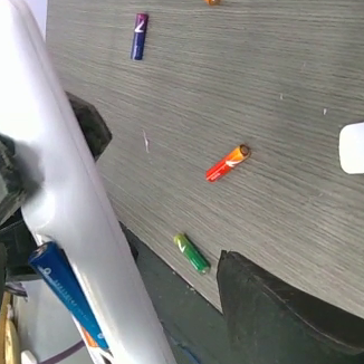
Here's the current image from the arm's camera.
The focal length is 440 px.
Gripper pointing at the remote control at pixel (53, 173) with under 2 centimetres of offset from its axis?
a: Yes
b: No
b
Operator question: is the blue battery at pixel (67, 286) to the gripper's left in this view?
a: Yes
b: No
a
